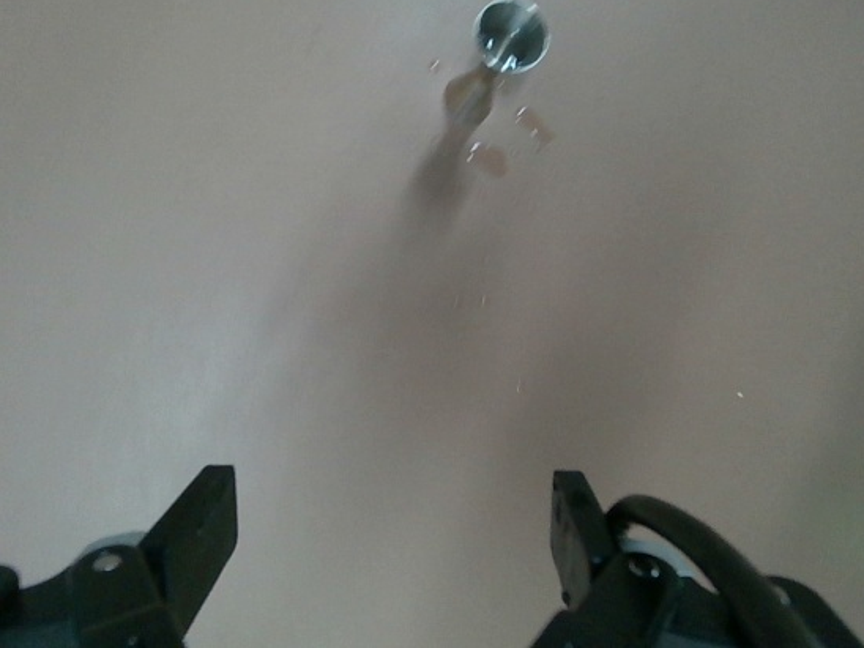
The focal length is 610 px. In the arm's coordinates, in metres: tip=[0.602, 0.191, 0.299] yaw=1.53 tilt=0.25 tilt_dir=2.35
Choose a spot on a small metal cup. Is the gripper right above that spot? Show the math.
Small metal cup: pixel (513, 33)
Going straight down, the gripper lands at: (351, 395)
Gap right in the image ≈ 0.098 m
Gap up in the image ≈ 0.236 m
Image right, in the arm's axes = (cos(yaw), sin(yaw)) = (cos(1.53), sin(1.53)) = (0.041, 0.999)
Image up, in the arm's axes = (-sin(yaw), cos(yaw)) = (-0.999, 0.041)
Move = gap right · image right + gap up · image up = 0.098 · (0.041, 0.999) + 0.236 · (-0.999, 0.041) = (-0.232, 0.108) m
New position = tip + move = (0.602, 0.191) + (-0.232, 0.108) = (0.370, 0.299) m
Distance to move = √((-0.232)² + 0.108²) = 0.256 m
Lined up (within 0.02 m)? 0.256 ≥ 0.02, so no
